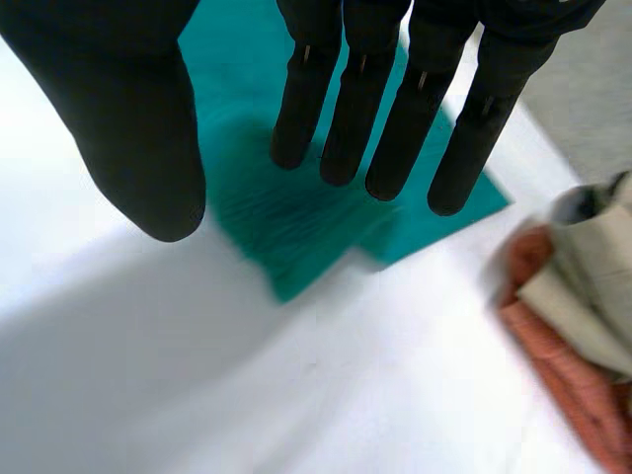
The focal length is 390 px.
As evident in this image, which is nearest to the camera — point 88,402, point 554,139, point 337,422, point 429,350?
point 88,402

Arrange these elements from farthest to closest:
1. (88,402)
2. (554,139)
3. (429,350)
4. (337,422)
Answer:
(554,139), (429,350), (337,422), (88,402)

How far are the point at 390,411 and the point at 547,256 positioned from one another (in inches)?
7.44

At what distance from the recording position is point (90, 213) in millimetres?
190

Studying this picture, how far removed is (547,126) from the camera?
2.013ft

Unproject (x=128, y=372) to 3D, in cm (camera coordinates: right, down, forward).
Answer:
(-7.9, 6.0, 16.7)

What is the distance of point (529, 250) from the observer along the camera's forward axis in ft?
1.059

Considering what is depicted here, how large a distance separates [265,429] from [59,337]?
3.90 inches

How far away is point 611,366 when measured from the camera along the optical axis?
0.252 metres

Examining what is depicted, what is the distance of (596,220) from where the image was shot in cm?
22.8

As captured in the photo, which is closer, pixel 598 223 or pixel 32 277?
pixel 32 277

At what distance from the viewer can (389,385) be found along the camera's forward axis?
0.230 metres

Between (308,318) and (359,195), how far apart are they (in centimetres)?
11.1

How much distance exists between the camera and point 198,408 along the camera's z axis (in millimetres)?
174

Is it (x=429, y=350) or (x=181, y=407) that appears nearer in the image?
(x=181, y=407)

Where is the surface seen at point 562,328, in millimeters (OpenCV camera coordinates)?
(166, 63, 257)

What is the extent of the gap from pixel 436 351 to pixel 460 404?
0.036m

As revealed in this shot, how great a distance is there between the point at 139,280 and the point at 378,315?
0.470 ft

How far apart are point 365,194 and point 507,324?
0.525 feet

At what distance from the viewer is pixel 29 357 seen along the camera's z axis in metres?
0.152

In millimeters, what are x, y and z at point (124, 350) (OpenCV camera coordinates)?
(-82, 51, 169)

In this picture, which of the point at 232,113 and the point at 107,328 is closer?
the point at 107,328

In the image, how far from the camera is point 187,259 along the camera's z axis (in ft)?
0.662
